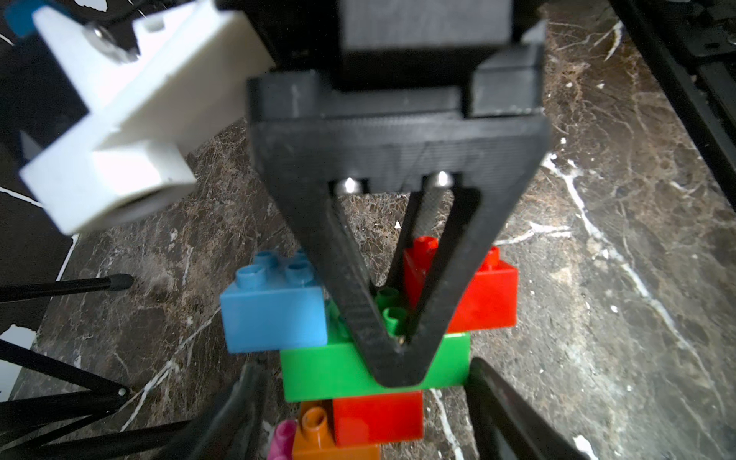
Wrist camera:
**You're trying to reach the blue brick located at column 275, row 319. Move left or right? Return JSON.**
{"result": "left"}

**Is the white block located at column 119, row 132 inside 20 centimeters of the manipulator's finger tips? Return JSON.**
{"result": true}

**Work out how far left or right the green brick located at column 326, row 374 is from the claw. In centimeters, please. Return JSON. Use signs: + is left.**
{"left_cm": 1.2}

